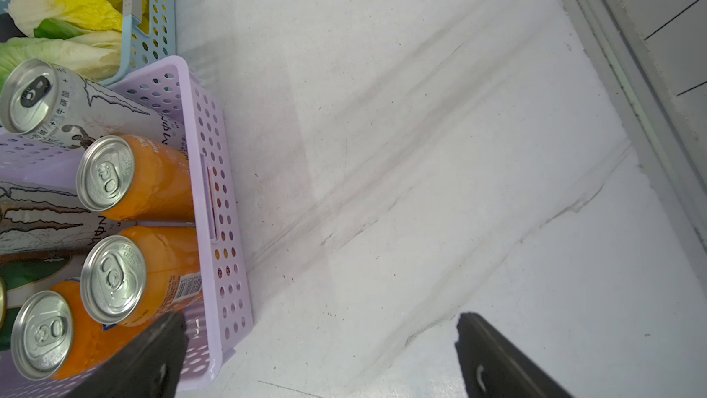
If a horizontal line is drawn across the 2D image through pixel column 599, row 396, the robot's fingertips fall above it.
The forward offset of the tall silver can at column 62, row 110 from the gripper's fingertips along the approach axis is 13.2 centimetres.
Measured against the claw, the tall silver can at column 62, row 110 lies left.
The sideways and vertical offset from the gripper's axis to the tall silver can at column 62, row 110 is 18.7 centimetres left and 3.2 centimetres up.
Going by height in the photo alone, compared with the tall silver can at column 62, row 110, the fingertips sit lower.
